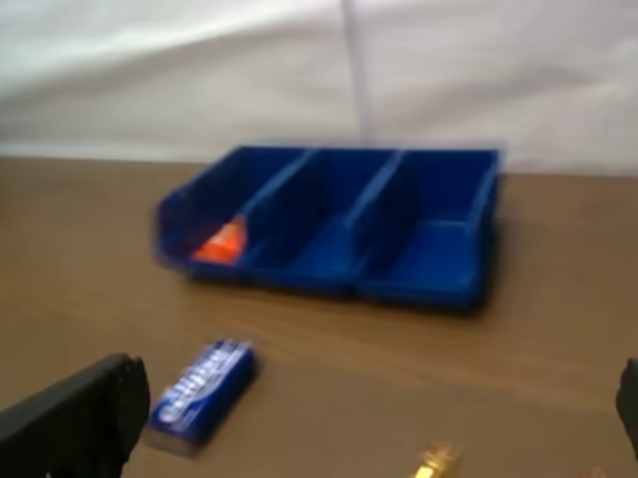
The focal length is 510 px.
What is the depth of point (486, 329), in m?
0.387
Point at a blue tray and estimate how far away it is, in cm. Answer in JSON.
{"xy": [368, 219], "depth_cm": 41.9}
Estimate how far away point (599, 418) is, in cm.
30.7
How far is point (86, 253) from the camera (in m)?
0.567
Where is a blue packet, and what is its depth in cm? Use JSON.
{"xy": [193, 407], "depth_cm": 32.1}
